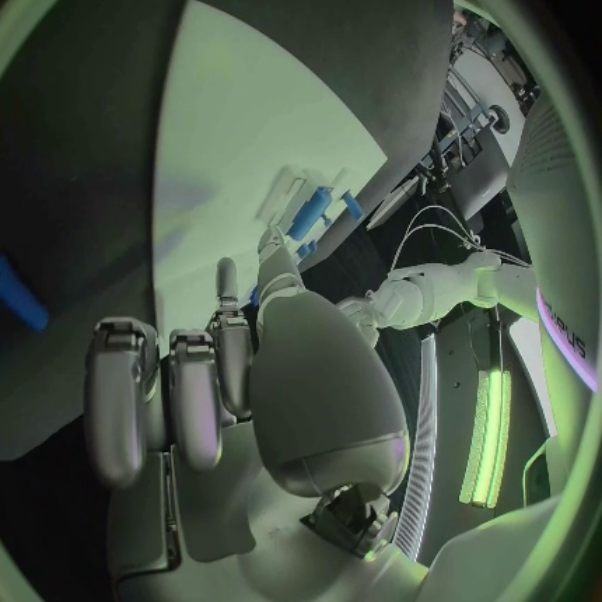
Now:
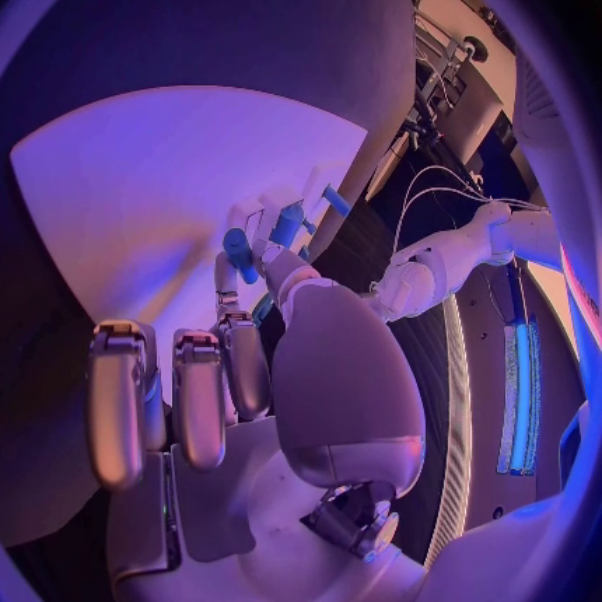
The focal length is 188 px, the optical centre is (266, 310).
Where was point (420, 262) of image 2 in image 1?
[413, 282]
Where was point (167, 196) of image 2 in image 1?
[253, 125]
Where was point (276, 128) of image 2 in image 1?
[330, 121]
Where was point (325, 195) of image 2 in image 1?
[344, 198]
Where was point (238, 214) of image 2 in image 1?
[286, 176]
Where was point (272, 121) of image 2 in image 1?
[330, 114]
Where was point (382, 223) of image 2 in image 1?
[378, 256]
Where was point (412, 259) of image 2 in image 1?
[406, 279]
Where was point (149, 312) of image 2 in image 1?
[193, 222]
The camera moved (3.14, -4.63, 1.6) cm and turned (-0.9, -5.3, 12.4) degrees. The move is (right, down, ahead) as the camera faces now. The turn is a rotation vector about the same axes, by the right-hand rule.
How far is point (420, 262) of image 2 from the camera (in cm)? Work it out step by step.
Match in image 1: (413, 282)
Lens distortion: too large to triangulate
Estimated depth ≈ 28.8 cm
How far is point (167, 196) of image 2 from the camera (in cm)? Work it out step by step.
Match in image 1: (253, 125)
Lens distortion: too large to triangulate
Estimated depth ≈ 8.2 cm
